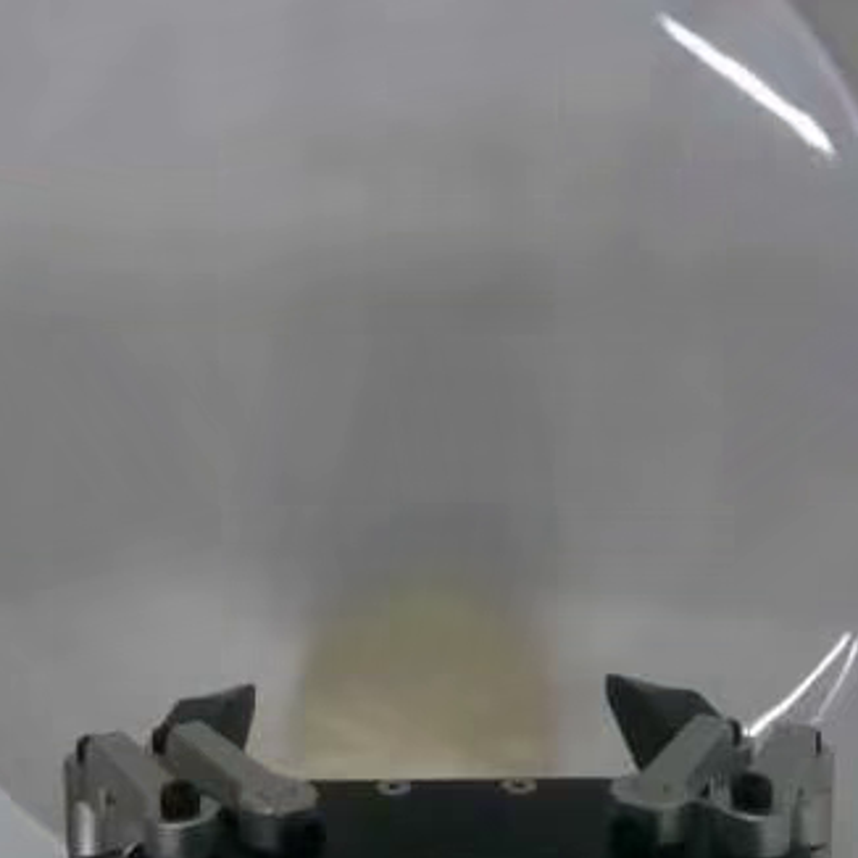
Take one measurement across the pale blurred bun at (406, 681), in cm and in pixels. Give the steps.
Actual span ≈ 7.7 cm
Edges: (303, 681), (548, 681)
Apparent span = 548 - 303 = 245 px
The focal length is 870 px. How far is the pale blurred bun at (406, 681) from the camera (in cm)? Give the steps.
Depth = focal length × actual span / apparent span = 870 × 7.7 / 245 = 27.3 cm
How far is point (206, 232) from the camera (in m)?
0.254
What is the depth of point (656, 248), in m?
0.269
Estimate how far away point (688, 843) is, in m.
0.152
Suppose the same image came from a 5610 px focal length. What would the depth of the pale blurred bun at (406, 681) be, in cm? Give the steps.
Depth = focal length × actual span / apparent span = 5610 × 7.7 / 245 = 176.3 cm
